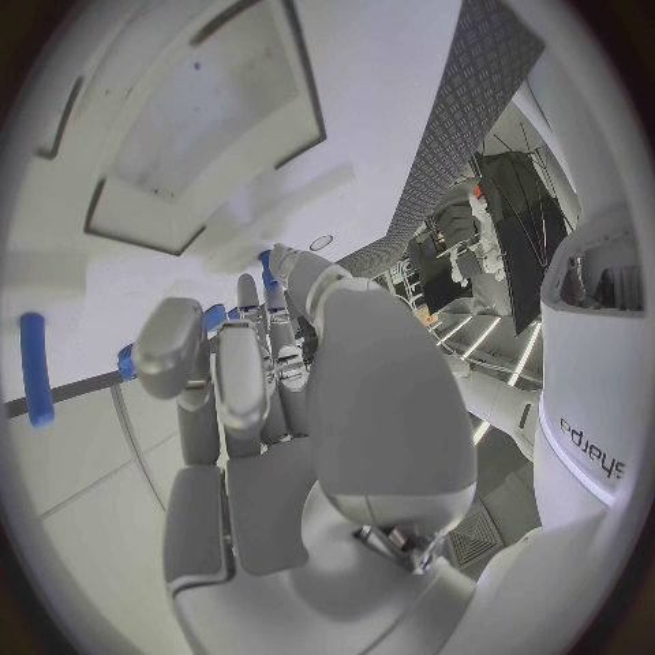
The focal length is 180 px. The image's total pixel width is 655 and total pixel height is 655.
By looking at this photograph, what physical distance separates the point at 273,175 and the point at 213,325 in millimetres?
137

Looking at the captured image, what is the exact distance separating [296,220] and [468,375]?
1.684 feet

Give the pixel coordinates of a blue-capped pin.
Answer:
(33, 370)

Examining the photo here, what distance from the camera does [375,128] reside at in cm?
6.8

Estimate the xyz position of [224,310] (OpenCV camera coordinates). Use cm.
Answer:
(-10.0, -1.3, 17.0)

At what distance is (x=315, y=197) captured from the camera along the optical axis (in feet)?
0.317

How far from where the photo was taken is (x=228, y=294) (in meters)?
0.157

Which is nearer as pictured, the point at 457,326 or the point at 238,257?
the point at 238,257

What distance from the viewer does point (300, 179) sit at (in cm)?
7.7

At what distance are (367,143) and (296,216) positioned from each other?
54 mm

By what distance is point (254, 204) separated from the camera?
0.077 m

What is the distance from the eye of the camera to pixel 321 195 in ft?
0.322

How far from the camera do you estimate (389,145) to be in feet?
0.266

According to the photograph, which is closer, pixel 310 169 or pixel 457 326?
pixel 310 169

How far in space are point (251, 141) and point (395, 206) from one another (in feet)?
0.545

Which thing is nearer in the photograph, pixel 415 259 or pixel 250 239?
pixel 250 239

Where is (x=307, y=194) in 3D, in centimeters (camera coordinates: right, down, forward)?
(-0.8, -5.8, 9.0)

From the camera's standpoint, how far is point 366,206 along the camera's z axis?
0.456 ft
